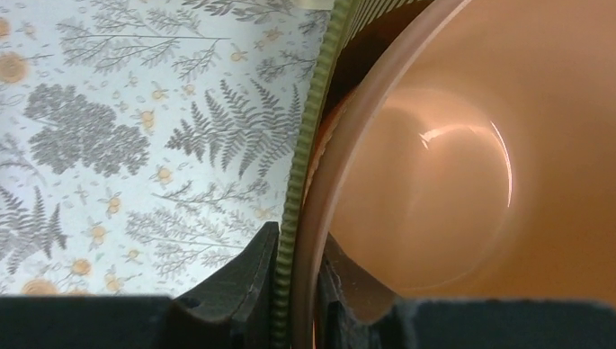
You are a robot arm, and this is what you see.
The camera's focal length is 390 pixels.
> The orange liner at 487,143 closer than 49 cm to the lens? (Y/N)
Y
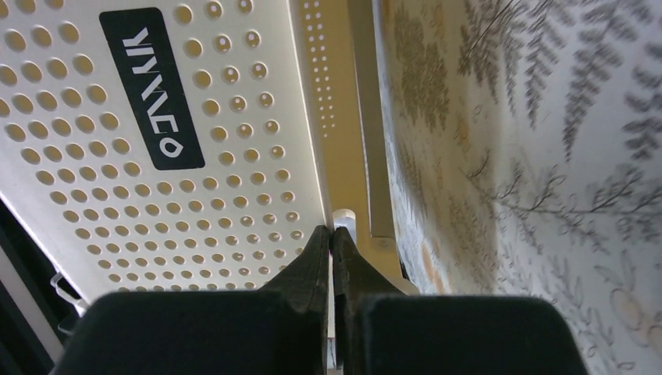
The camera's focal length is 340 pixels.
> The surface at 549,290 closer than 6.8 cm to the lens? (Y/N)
N
